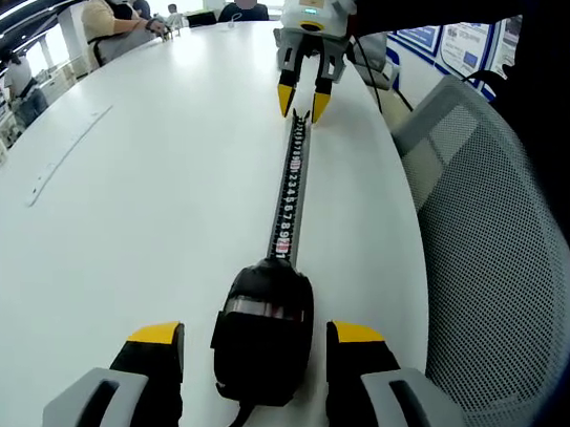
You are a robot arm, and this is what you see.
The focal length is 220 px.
[INFO] camera range to the point at column 333, row 47 (meters): 0.23
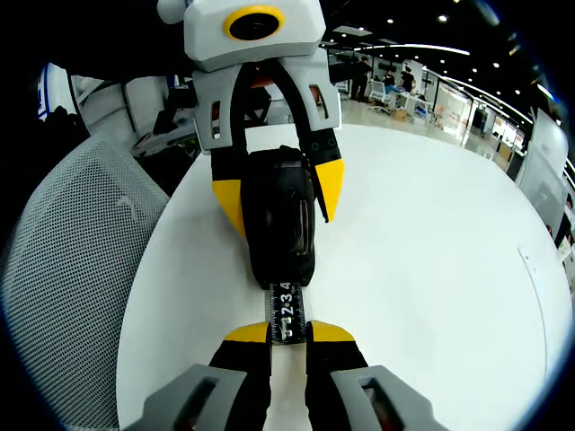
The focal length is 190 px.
[INFO] camera range to the point at column 357, row 122 (meters): 2.63
